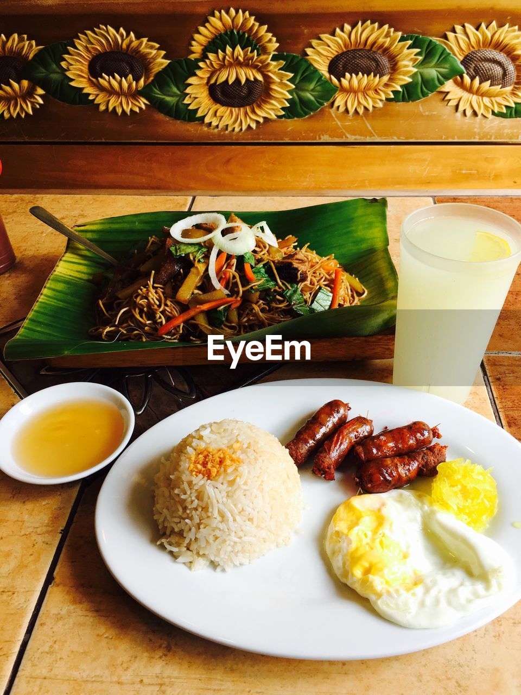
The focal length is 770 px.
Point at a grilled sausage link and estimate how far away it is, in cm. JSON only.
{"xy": [399, 469], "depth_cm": 45.1}
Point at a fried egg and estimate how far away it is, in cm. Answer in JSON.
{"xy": [414, 558], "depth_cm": 41.3}
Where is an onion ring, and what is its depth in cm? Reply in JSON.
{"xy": [197, 221], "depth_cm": 61.9}
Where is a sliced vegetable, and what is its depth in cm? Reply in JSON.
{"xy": [192, 314], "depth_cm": 57.9}
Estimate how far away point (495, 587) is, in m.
0.397
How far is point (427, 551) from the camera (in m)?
0.418
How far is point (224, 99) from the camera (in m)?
0.927
